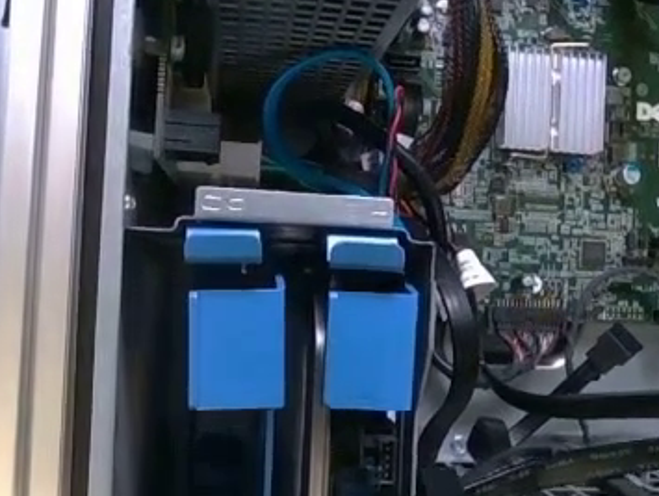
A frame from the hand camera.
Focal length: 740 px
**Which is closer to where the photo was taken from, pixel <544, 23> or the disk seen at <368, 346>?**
the disk seen at <368, 346>

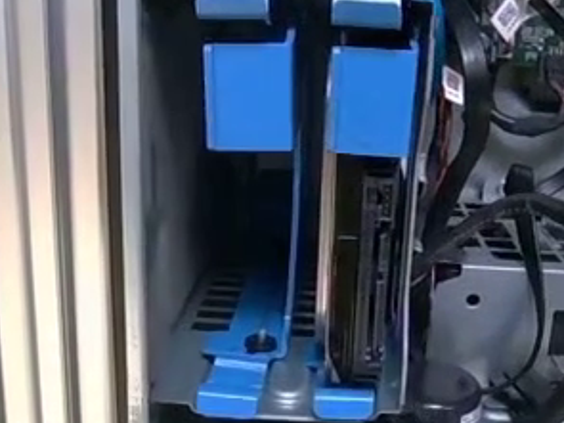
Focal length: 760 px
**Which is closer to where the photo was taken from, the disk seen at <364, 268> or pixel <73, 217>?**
the disk seen at <364, 268>

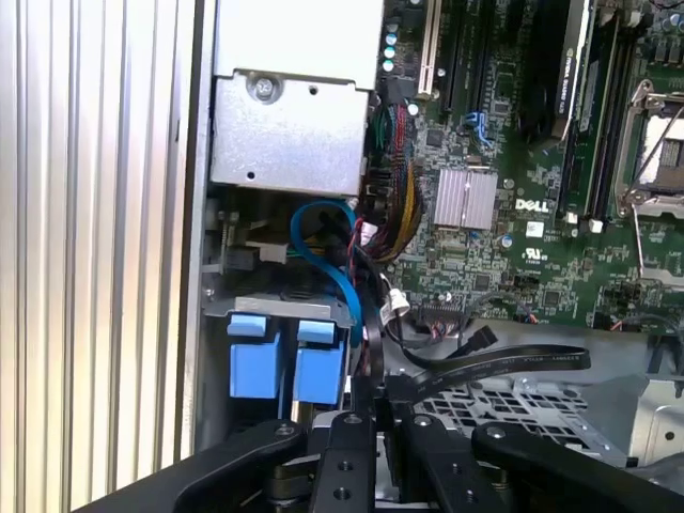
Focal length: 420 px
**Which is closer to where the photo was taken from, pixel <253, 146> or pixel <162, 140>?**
pixel <253, 146>

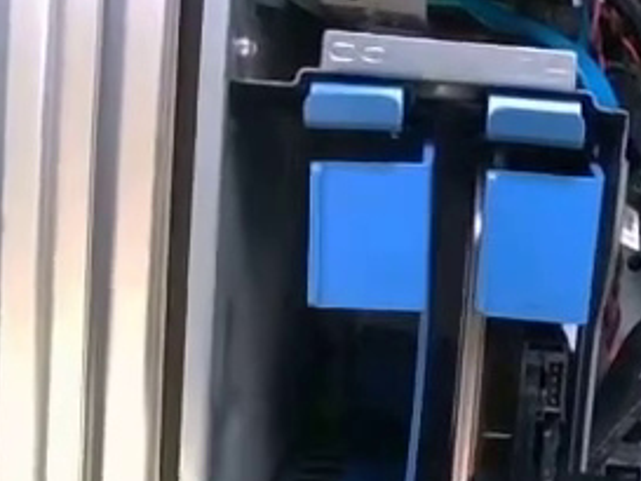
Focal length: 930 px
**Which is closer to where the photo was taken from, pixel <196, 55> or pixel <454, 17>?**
pixel <196, 55>

